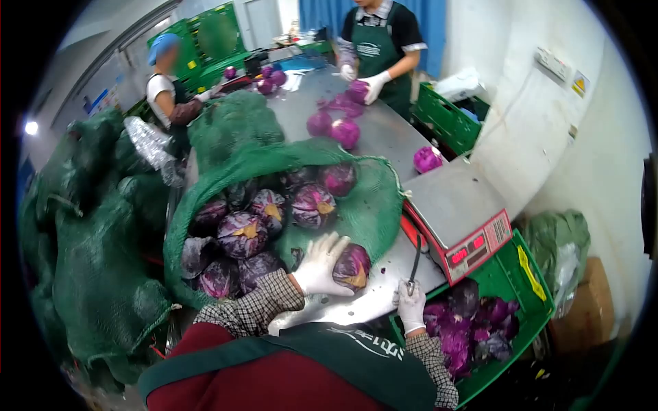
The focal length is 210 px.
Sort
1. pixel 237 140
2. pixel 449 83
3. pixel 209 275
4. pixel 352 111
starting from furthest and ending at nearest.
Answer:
pixel 449 83, pixel 352 111, pixel 237 140, pixel 209 275

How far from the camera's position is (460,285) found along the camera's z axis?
557 millimetres

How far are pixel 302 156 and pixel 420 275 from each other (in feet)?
1.59

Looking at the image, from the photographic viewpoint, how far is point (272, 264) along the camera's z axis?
47.4 centimetres

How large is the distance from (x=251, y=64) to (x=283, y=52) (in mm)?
311

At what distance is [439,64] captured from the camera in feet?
4.42

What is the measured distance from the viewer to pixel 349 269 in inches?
16.67

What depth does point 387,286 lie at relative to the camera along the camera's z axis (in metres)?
0.51

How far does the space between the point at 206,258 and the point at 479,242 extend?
728mm

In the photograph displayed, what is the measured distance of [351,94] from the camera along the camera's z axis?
1.00 meters

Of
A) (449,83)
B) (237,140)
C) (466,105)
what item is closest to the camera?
(237,140)

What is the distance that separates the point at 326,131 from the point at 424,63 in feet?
5.00

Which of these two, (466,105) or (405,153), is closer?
(405,153)

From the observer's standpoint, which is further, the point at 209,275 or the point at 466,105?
the point at 466,105

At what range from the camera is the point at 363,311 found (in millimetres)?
478

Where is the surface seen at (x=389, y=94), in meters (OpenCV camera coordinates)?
(0.298, -0.635, 1.033)

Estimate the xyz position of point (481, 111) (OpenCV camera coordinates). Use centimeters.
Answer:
(100.7, -66.4, 108.8)

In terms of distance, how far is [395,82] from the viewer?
40.70 inches

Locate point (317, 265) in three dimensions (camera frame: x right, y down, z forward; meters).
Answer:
(-0.037, 0.115, 0.404)

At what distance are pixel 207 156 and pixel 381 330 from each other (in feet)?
2.58

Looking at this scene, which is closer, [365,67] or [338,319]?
[338,319]

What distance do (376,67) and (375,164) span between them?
0.83 m

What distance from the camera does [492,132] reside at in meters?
0.89
